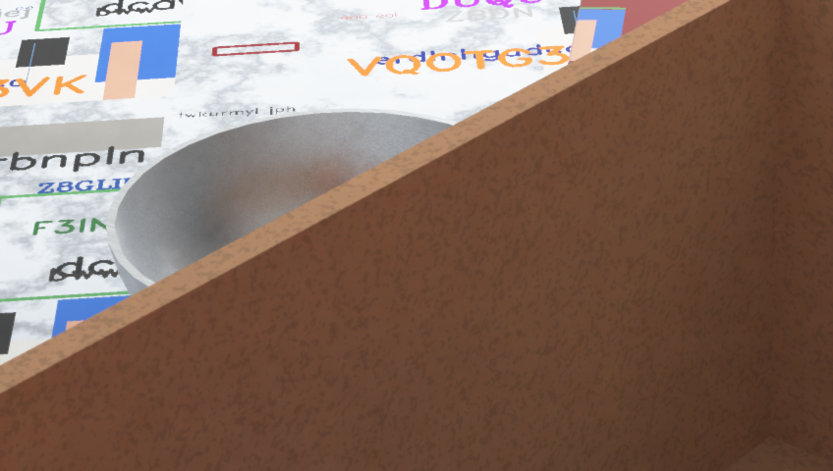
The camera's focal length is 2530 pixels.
Prompt: Distance of point [137, 335] from camera < 90 centimeters? Answer in JSON.
Response: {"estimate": true}

Prompt: Measure point [137, 335] to point [626, 187], straight line. Give it in centimeters. Answer in JSON.
Response: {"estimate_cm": 18.7}

Prompt: What distance is point [626, 187] from the camera at (centimeters)? Answer in JSON.
Response: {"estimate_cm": 73.1}

Prompt: Between point [606, 377] and point [333, 70], which is nearer the lens? Answer in JSON.
Response: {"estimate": "point [606, 377]"}

